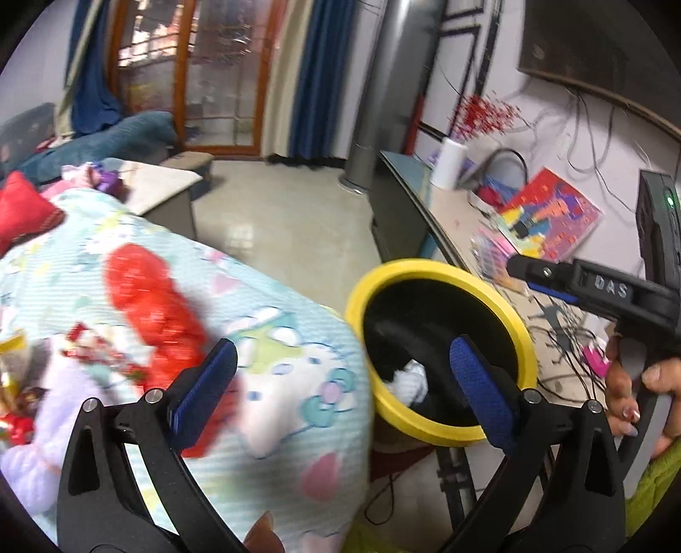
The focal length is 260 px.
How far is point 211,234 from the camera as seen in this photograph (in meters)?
1.173

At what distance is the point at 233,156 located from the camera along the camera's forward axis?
1960mm

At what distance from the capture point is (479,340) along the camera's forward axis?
0.375 m

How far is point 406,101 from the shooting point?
1441 mm

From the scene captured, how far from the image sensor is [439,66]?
1266 millimetres

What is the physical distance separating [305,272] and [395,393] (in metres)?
0.752

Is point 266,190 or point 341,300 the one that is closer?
point 341,300

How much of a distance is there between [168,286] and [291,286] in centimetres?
88.3

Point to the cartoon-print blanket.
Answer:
(290, 383)

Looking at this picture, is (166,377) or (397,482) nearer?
(166,377)

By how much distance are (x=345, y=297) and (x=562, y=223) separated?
0.830 m

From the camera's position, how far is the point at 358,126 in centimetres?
157.7

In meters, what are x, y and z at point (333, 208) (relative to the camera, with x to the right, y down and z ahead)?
(-0.039, -0.378, 1.560)

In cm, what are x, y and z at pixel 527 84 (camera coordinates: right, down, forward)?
(74.6, -74.3, 63.4)

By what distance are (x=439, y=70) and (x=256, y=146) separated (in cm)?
158.8

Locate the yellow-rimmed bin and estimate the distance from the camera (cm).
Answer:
[430,268], 38.4 cm

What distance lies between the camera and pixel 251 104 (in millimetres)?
1814

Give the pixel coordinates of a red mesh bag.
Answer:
(153, 306)

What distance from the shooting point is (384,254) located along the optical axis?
1.137 meters

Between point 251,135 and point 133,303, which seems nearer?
point 133,303
